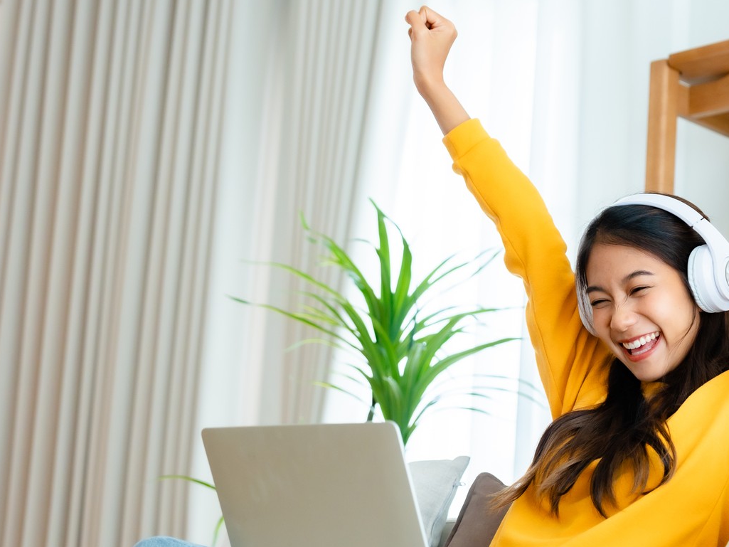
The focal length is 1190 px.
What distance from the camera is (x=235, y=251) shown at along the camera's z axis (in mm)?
3674

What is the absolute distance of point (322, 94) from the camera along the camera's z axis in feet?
11.1

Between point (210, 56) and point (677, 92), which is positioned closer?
point (677, 92)

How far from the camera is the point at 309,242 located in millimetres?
3358

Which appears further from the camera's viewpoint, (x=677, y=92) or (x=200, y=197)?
(x=200, y=197)

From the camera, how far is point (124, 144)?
4067 millimetres

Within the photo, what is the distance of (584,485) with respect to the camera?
150 cm

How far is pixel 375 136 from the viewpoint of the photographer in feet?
10.4

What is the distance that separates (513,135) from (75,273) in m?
1.80

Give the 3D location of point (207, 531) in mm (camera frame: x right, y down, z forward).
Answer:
(-441, 728, 3370)

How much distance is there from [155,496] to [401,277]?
1462 millimetres

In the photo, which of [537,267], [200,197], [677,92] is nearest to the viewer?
[537,267]

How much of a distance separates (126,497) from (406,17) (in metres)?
2.18

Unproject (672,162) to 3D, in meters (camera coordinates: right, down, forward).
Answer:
(0.60, -0.22, 2.28)

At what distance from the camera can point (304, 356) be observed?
10.7ft

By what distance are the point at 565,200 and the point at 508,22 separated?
0.55 meters

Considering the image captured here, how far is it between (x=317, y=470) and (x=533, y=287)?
2.19ft

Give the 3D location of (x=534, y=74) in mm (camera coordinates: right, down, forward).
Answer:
(412, -483, 2877)

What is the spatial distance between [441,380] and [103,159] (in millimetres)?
1720

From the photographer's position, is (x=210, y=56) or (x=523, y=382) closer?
(x=523, y=382)

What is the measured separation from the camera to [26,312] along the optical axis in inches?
168

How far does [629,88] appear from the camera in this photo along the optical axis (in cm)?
262

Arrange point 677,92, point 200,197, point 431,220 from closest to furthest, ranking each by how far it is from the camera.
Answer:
point 677,92 → point 431,220 → point 200,197
